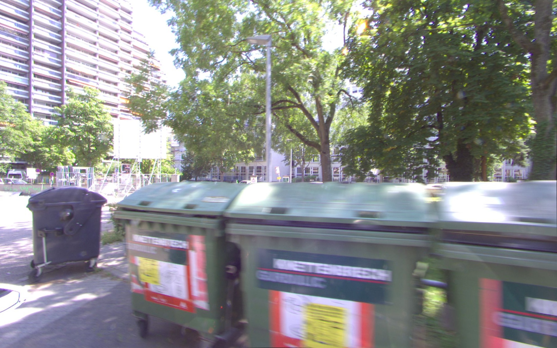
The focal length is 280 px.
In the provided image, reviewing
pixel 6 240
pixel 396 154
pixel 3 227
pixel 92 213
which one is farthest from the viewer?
pixel 396 154

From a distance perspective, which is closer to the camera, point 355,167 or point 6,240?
point 6,240

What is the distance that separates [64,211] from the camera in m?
4.54

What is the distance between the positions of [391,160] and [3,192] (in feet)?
114

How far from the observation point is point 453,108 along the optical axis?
12626mm

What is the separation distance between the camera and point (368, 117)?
17.8 m

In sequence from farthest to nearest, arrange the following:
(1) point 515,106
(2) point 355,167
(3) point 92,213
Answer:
(2) point 355,167 → (1) point 515,106 → (3) point 92,213

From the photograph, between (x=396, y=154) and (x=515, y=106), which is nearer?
(x=515, y=106)

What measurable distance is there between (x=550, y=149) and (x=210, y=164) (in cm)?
4871

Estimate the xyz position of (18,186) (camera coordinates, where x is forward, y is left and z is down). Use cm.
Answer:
(2764, 2531, 66)

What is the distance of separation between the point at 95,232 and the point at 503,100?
46.8ft

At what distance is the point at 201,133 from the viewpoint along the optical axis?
40.5 ft

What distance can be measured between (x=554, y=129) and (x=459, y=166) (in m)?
7.04

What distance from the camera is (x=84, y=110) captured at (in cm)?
3066

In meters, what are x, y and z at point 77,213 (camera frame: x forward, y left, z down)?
(4.62, 3.27, 0.54)

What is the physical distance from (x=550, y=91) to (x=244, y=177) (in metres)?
50.8

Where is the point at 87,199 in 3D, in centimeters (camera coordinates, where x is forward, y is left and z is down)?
(472, 317, 33)

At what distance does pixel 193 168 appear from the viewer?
5072cm

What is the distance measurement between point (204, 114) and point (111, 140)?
26.5m

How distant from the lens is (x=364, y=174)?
16.1 metres

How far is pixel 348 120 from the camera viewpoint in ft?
63.6

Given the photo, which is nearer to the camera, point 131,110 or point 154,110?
point 154,110

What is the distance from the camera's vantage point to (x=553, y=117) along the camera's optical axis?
25.7ft
